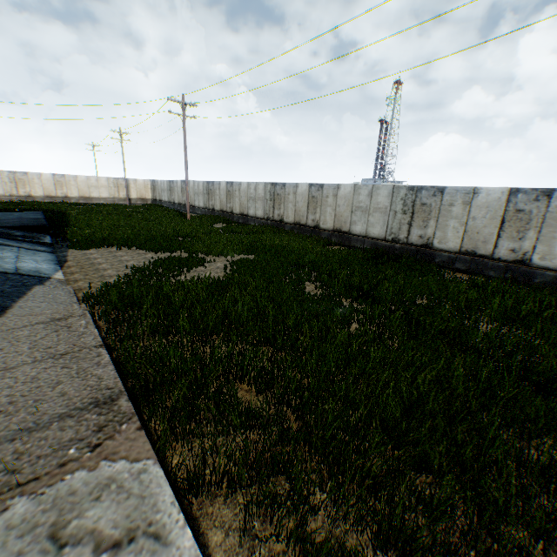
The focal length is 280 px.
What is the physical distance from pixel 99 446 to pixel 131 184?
46.8 metres

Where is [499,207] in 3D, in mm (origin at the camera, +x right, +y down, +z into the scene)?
(9084, -2909, 11422)

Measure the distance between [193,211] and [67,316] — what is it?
97.8 ft

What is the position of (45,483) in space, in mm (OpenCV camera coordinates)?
(-2008, 1768, 2402)

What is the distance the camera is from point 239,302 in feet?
22.1

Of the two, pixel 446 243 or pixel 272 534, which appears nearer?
pixel 272 534

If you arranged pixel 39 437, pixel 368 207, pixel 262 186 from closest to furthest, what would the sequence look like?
pixel 39 437 < pixel 368 207 < pixel 262 186

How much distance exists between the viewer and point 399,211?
1456 centimetres

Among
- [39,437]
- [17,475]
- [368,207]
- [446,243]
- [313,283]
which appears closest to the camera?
[17,475]

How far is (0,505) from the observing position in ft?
7.30

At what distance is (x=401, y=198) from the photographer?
47.2 ft

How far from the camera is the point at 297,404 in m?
4.09

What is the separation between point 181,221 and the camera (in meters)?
22.5

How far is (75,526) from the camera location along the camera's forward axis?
6.93 feet

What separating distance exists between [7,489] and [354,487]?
3320 millimetres

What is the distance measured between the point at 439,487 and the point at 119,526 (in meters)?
3.06

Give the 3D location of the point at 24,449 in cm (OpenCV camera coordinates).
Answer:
(-245, 165, 269)

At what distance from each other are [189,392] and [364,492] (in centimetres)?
265

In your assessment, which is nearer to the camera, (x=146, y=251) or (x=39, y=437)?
(x=39, y=437)

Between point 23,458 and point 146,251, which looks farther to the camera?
point 146,251

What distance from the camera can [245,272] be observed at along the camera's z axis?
33.9ft

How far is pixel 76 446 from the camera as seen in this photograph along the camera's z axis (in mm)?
2746

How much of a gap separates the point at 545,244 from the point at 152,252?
1651 cm
